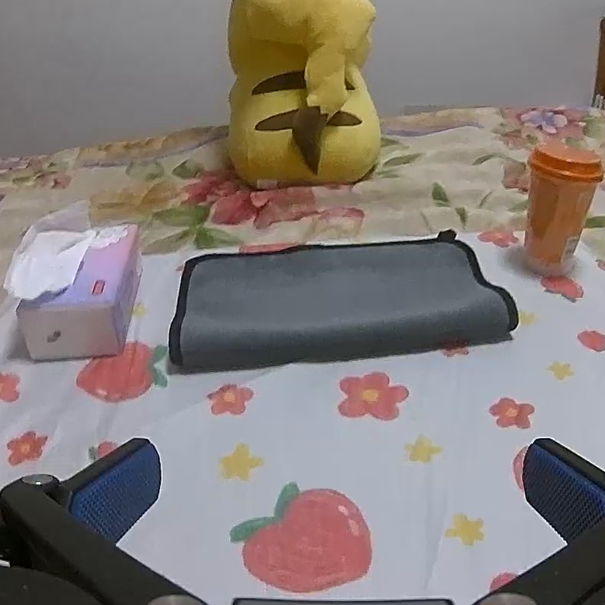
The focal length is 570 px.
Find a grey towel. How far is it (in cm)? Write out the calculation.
Location: (341, 297)
Endpoints: (173, 318), (498, 286)
Span in pixels = sqrt((498 - 173)^2 + (318 - 286)^2) = 327 px
Actual span: about 30.9 cm
Depth = focal length * actual span / span in pixels = 570 * 30.9 / 327 = 53.9 cm
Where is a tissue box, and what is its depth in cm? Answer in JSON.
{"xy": [79, 293], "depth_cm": 44.6}
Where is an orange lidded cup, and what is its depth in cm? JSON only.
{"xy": [559, 210], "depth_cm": 56.1}
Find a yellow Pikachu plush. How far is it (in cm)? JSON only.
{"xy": [307, 70], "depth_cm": 74.2}
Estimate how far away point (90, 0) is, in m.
1.435
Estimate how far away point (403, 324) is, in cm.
48.6
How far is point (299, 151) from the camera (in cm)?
79.0
